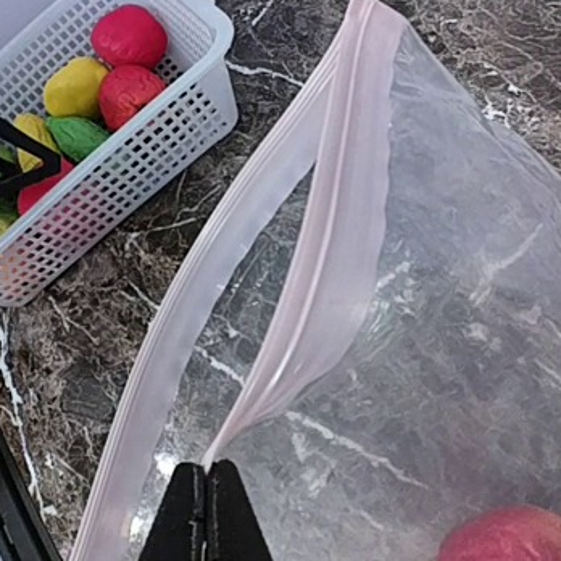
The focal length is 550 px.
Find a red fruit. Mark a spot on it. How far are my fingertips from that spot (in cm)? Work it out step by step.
Where the fingertips would meet: at (206, 484), depth ≈ 9.4 cm
Red fruit: at (128, 34), depth ≈ 51.6 cm
Ahead = object depth − fingertip depth = 51.6 − 9.4 = 42.2 cm
Right of the fingertips ≈ -7.5 cm
Down from the fingertips ≈ -21.6 cm
Distance = √(ahead² + right² + down²) = √(42.2² + (-7.5)² + (-21.6)²) = 48.0 cm
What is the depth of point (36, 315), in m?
0.486
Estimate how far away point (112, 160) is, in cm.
40.3
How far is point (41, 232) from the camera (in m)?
0.418
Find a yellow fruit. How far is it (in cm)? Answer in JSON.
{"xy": [70, 91], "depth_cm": 53.1}
